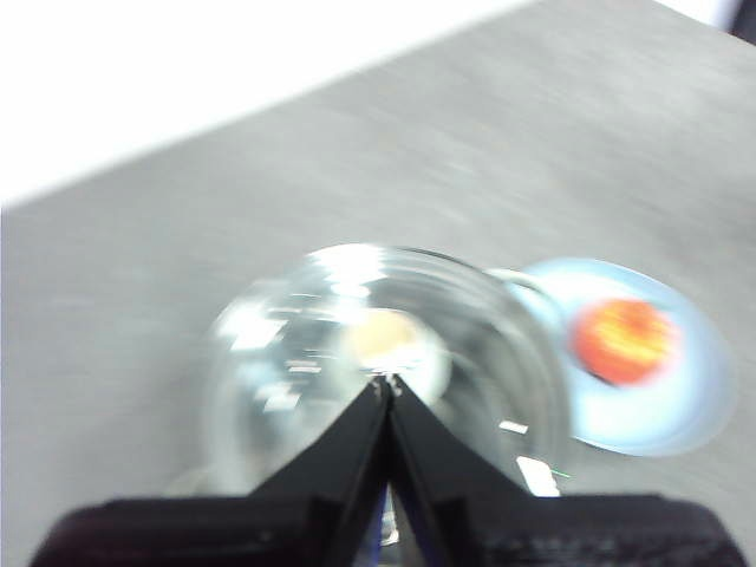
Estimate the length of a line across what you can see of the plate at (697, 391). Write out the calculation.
True size ≈ 21.2 cm
Opposite edges: (580, 259), (680, 453)
Size in the image = sqrt((680 - 580)^2 + (453 - 259)^2) = 218 px
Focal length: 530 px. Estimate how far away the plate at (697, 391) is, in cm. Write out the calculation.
Distance from the camera = focal length * true size / size in the image = 530 * 21.2 / 218 = 51.5 cm
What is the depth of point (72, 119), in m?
0.636
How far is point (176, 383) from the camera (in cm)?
51.7
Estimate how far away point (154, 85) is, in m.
0.664
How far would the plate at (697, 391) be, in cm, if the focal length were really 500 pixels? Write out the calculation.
Distance from the camera = focal length * true size / size in the image = 500 * 21.2 / 218 = 48.6 cm
